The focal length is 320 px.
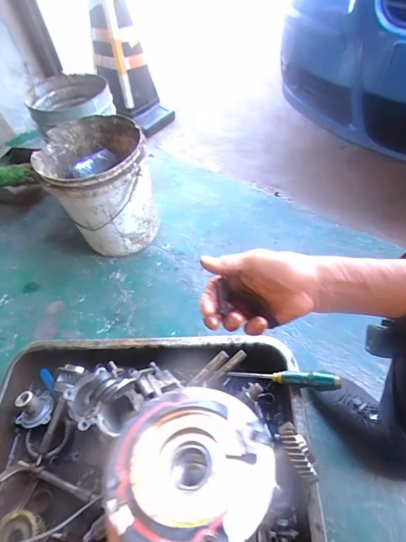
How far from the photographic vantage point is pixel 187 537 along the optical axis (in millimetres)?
187

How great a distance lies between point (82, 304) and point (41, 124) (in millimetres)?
542

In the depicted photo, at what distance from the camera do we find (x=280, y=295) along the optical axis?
1.079 ft

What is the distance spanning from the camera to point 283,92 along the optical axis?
1.36m

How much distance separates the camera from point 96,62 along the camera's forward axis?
1.41 meters

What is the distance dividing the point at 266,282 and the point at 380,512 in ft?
1.86

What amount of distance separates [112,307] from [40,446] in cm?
35.6

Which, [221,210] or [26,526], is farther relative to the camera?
[221,210]

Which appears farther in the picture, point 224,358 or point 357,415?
point 357,415

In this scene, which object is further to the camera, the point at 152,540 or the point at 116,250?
the point at 116,250

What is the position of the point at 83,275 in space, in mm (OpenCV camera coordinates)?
(-365, 15, 978)

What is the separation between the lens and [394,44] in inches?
31.37

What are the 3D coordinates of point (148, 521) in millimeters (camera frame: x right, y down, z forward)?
(-33, 153, 195)

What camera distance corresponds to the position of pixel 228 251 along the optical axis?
1.01 meters

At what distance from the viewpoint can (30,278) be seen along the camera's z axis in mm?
966

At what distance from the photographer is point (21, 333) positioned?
85.3 centimetres

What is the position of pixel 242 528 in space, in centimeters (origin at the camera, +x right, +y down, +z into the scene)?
(2.3, 15.3, 19.0)

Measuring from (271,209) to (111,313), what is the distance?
0.61 meters

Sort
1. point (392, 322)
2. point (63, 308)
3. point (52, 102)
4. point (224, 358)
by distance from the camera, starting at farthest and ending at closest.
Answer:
point (52, 102) → point (63, 308) → point (224, 358) → point (392, 322)

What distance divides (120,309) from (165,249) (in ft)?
0.80

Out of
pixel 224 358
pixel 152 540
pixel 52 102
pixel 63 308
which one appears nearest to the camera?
pixel 152 540

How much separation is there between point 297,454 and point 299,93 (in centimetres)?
122.4

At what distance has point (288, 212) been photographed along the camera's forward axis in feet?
3.48
